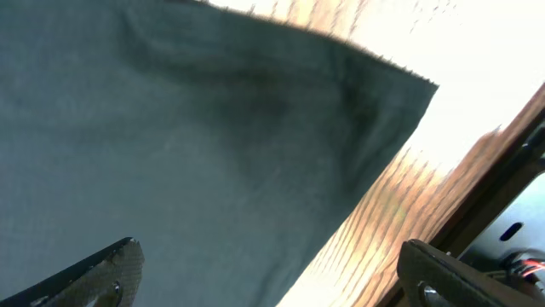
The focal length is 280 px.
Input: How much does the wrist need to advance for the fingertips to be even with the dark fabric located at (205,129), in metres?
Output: roughly 0.089 m
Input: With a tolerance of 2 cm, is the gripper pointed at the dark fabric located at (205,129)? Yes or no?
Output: no
